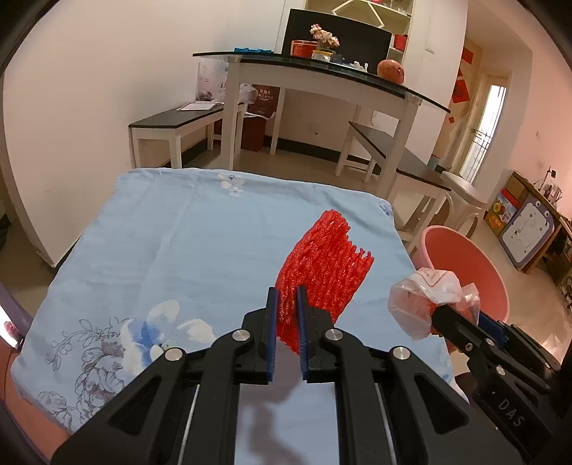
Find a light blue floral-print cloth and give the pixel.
200,250
